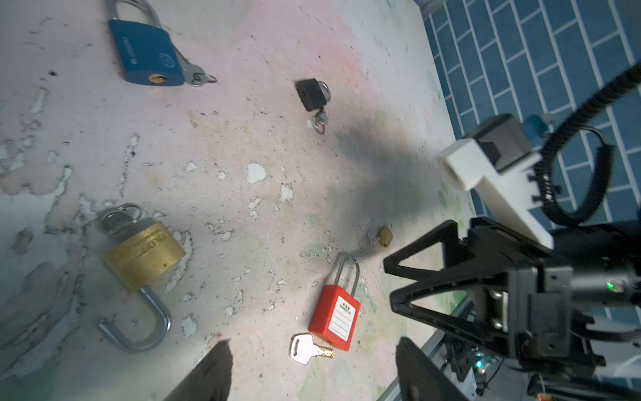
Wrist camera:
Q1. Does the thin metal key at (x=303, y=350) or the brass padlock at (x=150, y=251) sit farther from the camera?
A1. Seen from the camera, of the thin metal key at (x=303, y=350) and the brass padlock at (x=150, y=251) the further one is the thin metal key.

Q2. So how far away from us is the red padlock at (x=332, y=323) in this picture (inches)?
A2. From where the picture was taken, the red padlock at (x=332, y=323) is about 8.1 in away.

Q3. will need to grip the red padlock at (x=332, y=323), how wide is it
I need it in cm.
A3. A gripper closing on the red padlock at (x=332, y=323) needs an opening of about 4.2 cm.

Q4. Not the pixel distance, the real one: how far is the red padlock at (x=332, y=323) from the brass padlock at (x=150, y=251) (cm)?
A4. The distance of the red padlock at (x=332, y=323) from the brass padlock at (x=150, y=251) is about 15.4 cm.

